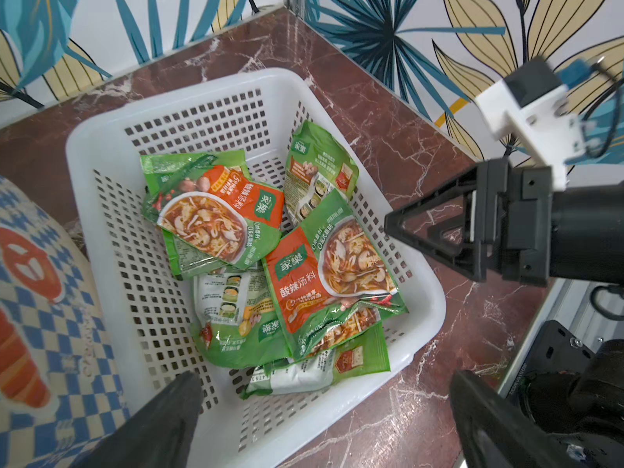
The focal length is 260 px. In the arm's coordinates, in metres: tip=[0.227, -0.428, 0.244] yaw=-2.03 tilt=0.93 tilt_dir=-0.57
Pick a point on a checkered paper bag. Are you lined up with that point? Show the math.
Checkered paper bag: at (38, 403)
Spot straight below the gripper: (298, 374)
Error right in the picture ≈ -0.128 m
Error up in the picture ≈ -0.010 m
Picture right, in the arm's axes = (cos(yaw), sin(yaw)) = (cos(-2.03), sin(-2.03)) = (-0.443, -0.896)
Picture up, in the arm's axes = (-sin(yaw), cos(yaw)) = (0.896, -0.443)
Move = error right × picture right + error up × picture up = -0.128 × (-0.443, -0.896) + (-0.010) × (0.896, -0.443) = (0.048, 0.119) m
Goal = tip + move = (0.227, -0.428) + (0.048, 0.119) = (0.275, -0.309) m
Length of the move = √(0.048² + 0.119²) = 0.128 m
Lined up (within 0.02 m)? 0.128 ≥ 0.02, so no
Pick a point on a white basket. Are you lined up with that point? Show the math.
White basket: at (245, 111)
Spot straight below the gripper: (298, 374)
Error right in the picture ≈ -0.082 m
Error up in the picture ≈ 0.297 m
Picture right, in the arm's axes = (cos(yaw), sin(yaw)) = (cos(-2.03), sin(-2.03)) = (-0.443, -0.896)
Picture up, in the arm's axes = (-sin(yaw), cos(yaw)) = (0.896, -0.443)
Move = error right × picture right + error up × picture up = -0.082 × (-0.443, -0.896) + 0.297 × (0.896, -0.443) = (0.302, -0.058) m
Goal = tip + move = (0.227, -0.428) + (0.302, -0.058) = (0.529, -0.486) m
Length of the move = √(0.302² + (-0.058)²) = 0.308 m
Lined up (within 0.02 m)? 0.308 ≥ 0.02, so no
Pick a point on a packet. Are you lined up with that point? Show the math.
Packet: at (321, 168)
Spot straight below the gripper: (298, 374)
Error right in the picture ≈ 0.020 m
Error up in the picture ≈ 0.213 m
Picture right, in the arm's axes = (cos(yaw), sin(yaw)) = (cos(-2.03), sin(-2.03)) = (-0.443, -0.896)
Picture up, in the arm's axes = (-sin(yaw), cos(yaw)) = (0.896, -0.443)
Move = error right × picture right + error up × picture up = 0.020 × (-0.443, -0.896) + 0.213 × (0.896, -0.443) = (0.182, -0.112) m
Goal = tip + move = (0.227, -0.428) + (0.182, -0.112) = (0.409, -0.540) m
Length of the move = √(0.182² + (-0.112)²) = 0.214 m
Lined up (within 0.02 m)? 0.214 ≥ 0.02, so no
